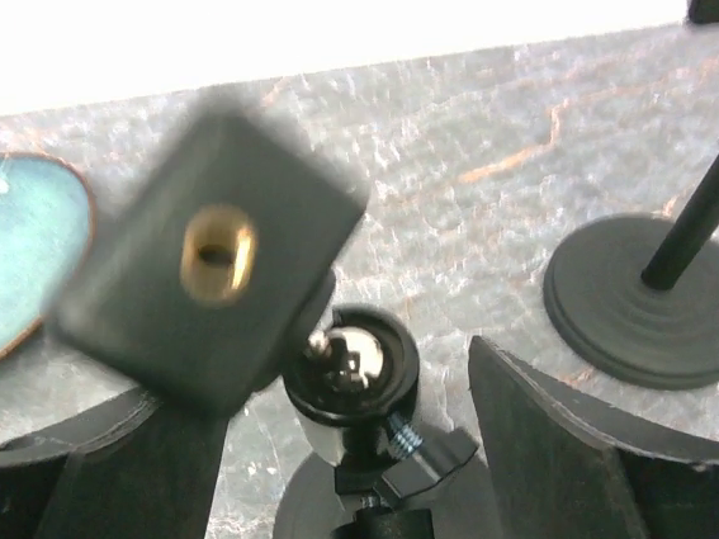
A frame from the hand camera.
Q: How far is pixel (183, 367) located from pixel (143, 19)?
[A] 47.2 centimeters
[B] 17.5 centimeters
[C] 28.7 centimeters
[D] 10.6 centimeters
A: [A]
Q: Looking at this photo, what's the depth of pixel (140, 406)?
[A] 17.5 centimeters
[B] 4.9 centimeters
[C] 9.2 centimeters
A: [C]
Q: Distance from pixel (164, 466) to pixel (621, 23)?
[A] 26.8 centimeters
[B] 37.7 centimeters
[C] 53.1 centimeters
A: [C]
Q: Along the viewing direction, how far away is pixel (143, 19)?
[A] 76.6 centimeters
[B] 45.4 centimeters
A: [B]
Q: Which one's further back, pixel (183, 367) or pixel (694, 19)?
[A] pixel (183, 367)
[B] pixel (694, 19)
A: [B]
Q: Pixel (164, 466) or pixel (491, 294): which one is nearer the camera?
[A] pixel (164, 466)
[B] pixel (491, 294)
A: [A]
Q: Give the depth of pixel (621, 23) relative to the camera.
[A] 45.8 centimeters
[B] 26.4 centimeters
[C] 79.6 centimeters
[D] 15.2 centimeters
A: [A]
